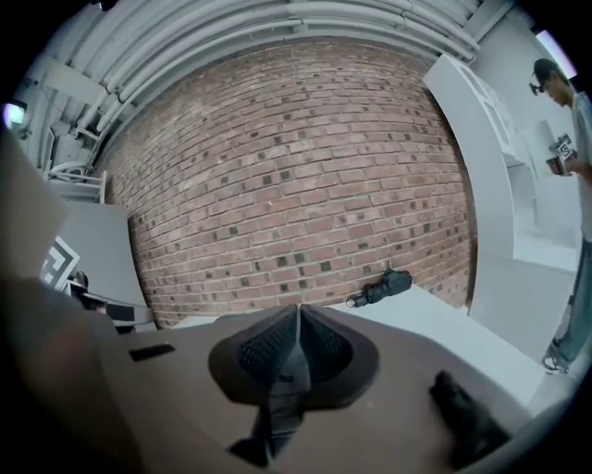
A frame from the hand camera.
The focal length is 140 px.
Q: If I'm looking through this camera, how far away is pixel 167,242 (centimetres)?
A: 60.8 centimetres, roughly.
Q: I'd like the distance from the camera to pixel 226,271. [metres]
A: 0.599 metres, roughly.
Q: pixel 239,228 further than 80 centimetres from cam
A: No
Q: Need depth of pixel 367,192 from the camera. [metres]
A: 0.545 metres from the camera.
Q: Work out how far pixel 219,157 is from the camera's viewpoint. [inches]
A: About 22.2 inches.
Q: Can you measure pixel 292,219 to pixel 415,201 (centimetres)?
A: ~58.5 centimetres
